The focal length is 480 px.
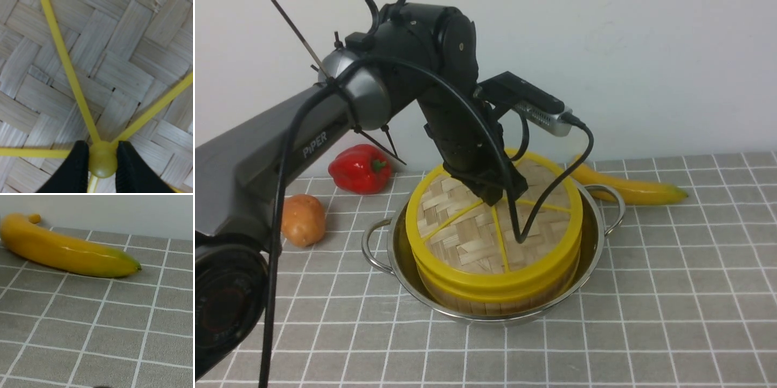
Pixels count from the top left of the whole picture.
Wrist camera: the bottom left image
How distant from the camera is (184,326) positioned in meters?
0.41

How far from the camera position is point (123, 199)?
0.55 metres

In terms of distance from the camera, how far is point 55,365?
37.5cm

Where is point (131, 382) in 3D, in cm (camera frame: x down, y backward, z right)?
(6.7, -35.5, 2.6)

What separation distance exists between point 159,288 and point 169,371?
0.12 m

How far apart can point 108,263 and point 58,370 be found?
0.449ft

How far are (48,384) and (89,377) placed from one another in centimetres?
3.0

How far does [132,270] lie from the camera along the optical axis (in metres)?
0.47

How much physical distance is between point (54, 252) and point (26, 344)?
11.6 centimetres

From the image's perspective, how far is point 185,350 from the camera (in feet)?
1.26

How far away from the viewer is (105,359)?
37.8 centimetres

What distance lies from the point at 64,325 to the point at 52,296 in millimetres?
49

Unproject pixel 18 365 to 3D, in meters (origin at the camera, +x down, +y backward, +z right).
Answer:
(0.057, -0.379, -0.059)

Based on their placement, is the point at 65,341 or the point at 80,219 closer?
the point at 65,341

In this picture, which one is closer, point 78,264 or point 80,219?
point 78,264

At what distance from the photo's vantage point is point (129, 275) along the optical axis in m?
0.49

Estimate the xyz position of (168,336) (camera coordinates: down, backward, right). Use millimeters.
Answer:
(38, -398, 60)

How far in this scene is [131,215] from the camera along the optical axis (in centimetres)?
56.2

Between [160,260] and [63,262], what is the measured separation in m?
0.11

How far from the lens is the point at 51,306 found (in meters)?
0.45
